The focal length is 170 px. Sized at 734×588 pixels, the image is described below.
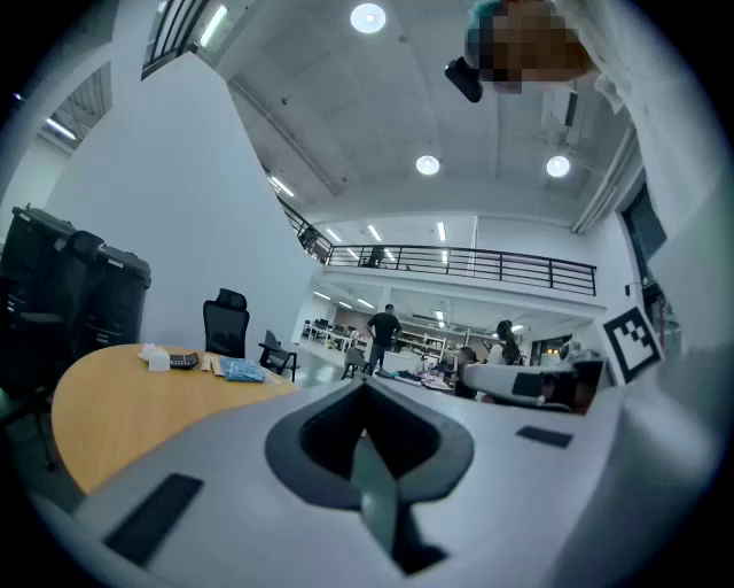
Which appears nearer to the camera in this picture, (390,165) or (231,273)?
(231,273)

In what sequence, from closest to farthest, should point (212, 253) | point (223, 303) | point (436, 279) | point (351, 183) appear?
point (223, 303), point (212, 253), point (436, 279), point (351, 183)

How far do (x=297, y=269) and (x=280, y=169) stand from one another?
4421mm

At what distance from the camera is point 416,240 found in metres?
6.484

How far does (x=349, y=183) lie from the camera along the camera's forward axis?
4.928m

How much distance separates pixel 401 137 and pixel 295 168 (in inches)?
132.09

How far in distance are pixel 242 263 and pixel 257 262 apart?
8.54 inches

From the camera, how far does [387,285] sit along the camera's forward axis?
4.008 meters

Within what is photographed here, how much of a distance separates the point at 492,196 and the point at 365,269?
3.700m

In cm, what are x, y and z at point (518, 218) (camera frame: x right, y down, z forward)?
(369.4, -184.4, 321.7)

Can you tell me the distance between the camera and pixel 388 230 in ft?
20.928

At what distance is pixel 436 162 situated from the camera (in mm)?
2751

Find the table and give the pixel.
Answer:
(103, 408)

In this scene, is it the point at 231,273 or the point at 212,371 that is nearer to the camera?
the point at 212,371

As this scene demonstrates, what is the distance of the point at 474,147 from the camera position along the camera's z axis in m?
2.823

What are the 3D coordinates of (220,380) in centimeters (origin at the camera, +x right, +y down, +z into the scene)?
(-61.2, 36.2, 55.0)

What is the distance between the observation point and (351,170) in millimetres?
4438

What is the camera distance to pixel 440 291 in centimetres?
347.6
